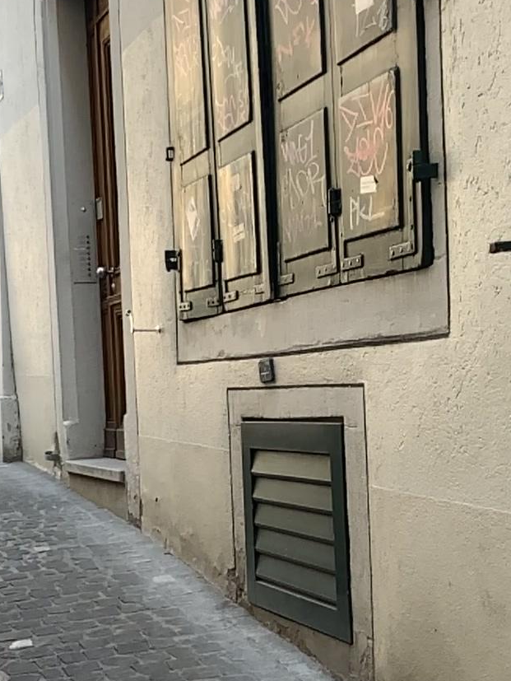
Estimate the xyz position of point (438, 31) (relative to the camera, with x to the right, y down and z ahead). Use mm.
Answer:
(417, -703, 3041)

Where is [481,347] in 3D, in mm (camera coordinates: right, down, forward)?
(497, 15, 2909)

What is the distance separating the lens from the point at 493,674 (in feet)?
9.55

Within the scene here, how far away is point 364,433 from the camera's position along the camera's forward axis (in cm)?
355

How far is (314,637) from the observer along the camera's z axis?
389 cm

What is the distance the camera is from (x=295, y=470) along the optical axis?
4.01m

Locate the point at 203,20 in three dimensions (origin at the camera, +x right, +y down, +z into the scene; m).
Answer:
(-0.18, -1.08, 4.48)

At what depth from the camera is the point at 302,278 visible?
3.89 meters

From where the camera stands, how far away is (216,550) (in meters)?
4.77

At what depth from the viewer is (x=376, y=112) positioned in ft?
11.1

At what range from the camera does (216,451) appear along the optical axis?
4707 millimetres

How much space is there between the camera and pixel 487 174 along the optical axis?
2850mm
